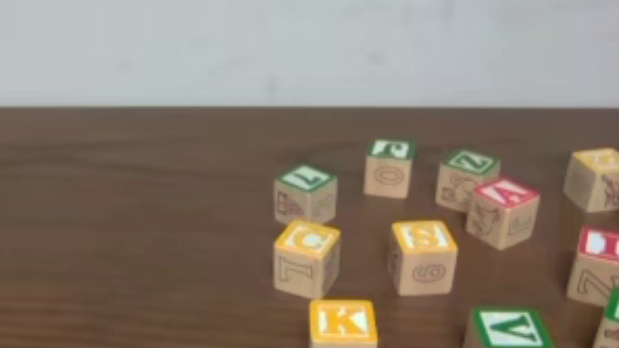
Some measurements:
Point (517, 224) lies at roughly 426 mm from the camera.
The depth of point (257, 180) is 502 mm.
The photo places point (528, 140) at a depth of 568 mm.
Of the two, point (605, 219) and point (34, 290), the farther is point (605, 219).
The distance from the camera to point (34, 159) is 530 mm.
